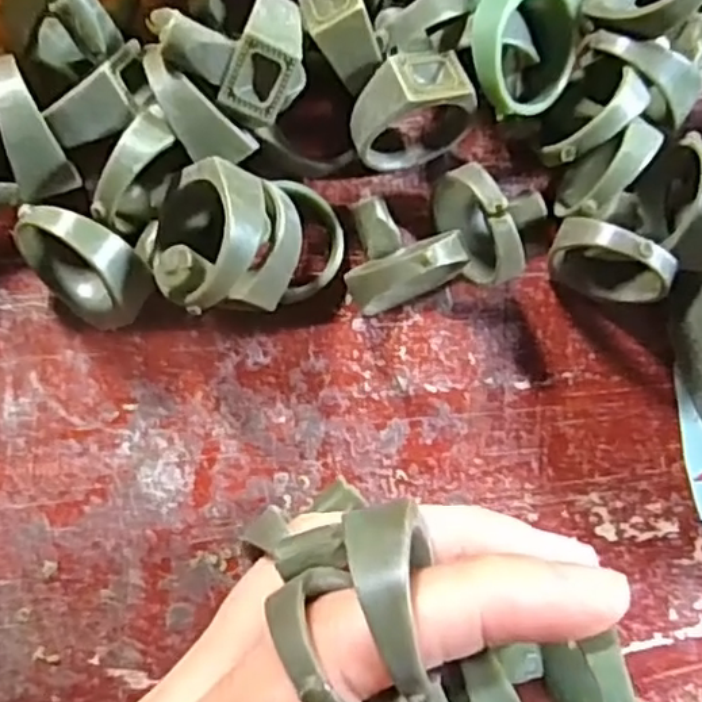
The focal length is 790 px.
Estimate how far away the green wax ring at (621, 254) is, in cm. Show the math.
Opposite edges: (552, 241), (670, 289)
True size ≈ 2.8 cm
Apparent size = √((670 - 552)² + (289 - 241)²) = 127 px
Distance from the camera = focal length · true size / apparent size = 790 · 2.8 / 127 = 17.4 cm
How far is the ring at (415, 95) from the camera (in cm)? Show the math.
Opposite edges: (352, 110), (475, 110)
True size ≈ 2.6 cm
Apparent size = 475 - 352 = 123 px
Distance from the camera = focal length · true size / apparent size = 790 · 2.6 / 123 = 16.7 cm
